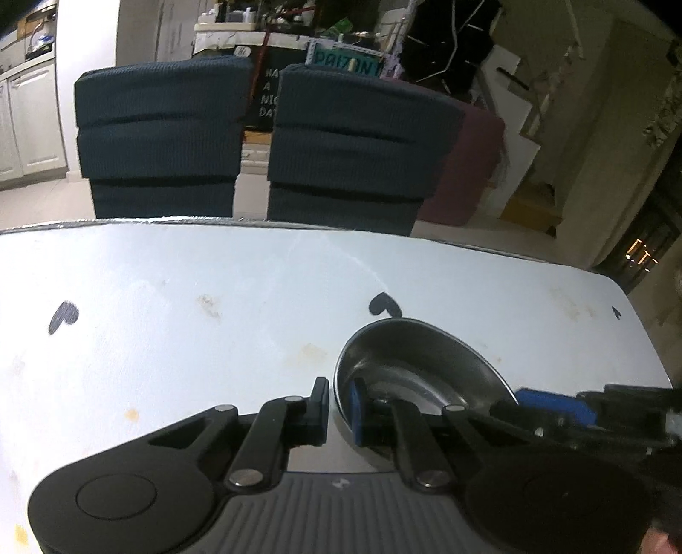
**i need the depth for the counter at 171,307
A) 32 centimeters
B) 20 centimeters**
B

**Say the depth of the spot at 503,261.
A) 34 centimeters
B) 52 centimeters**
A

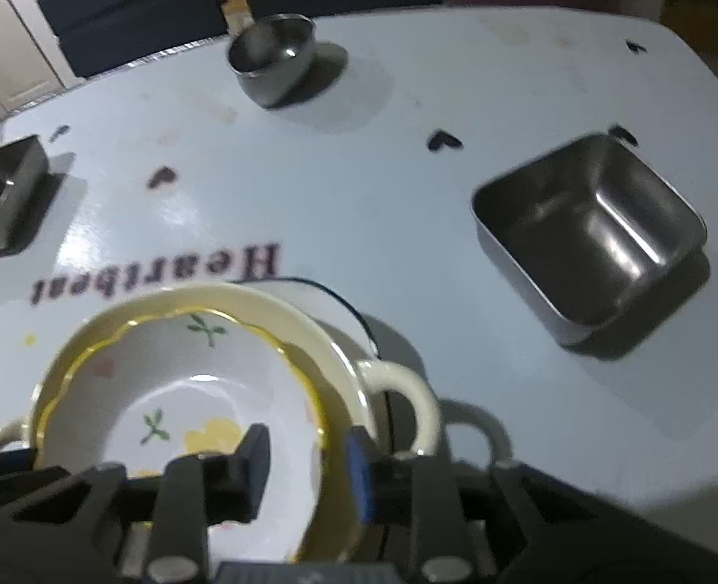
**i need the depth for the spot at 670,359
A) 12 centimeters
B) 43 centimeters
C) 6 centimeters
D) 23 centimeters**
D

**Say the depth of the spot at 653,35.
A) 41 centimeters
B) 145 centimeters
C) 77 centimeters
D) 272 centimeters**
A

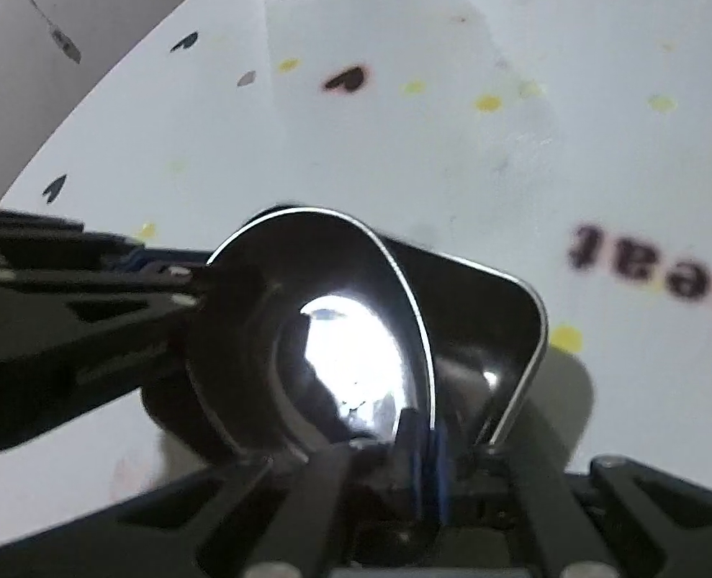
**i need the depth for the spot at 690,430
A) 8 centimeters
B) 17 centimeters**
B

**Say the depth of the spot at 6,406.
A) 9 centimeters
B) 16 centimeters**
A

